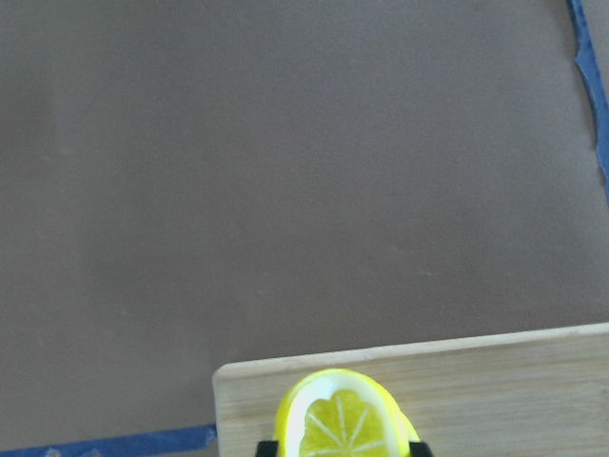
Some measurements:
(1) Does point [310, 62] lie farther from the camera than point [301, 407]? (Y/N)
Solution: Y.
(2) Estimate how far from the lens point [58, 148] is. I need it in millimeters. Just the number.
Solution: 221
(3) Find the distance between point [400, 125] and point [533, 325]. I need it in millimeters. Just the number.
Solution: 107
